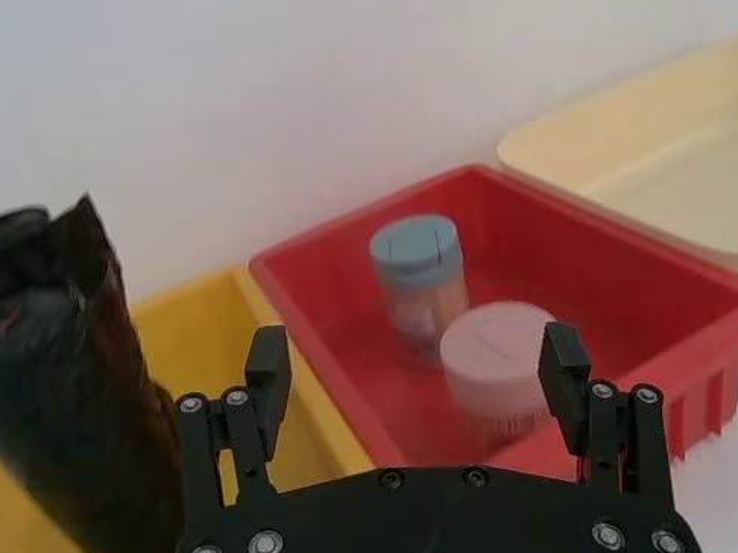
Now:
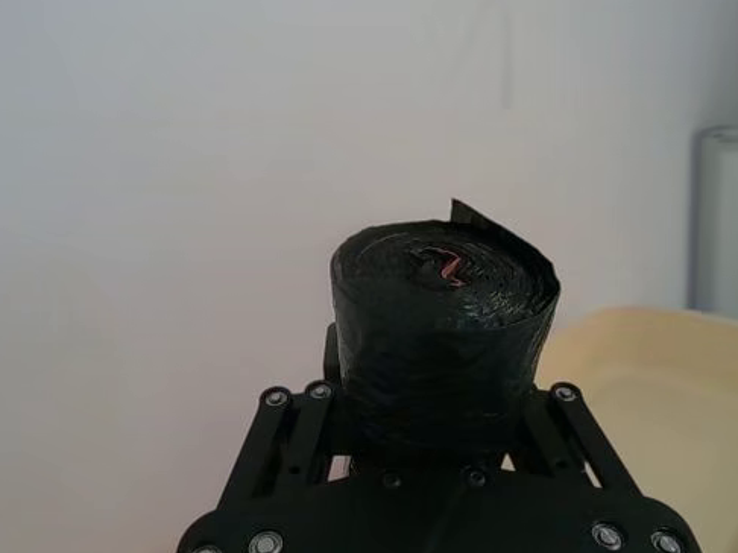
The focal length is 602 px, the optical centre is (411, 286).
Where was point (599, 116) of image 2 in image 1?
out of view
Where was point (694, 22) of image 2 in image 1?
out of view
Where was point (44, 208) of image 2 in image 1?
out of view
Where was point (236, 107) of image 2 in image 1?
out of view
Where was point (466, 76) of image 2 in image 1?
out of view
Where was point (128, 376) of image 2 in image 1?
[207, 62]
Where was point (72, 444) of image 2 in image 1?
[163, 125]
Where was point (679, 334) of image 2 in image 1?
out of view
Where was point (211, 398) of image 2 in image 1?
[293, 96]
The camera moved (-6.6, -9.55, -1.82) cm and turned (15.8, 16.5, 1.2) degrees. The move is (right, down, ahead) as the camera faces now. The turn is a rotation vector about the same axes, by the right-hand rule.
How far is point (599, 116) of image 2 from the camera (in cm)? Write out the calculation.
Match in image 1: out of view, so can't triangulate
Depth ≈ 68.5 cm
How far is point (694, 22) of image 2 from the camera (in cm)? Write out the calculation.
Match in image 1: out of view, so can't triangulate
Depth ≈ 79.4 cm
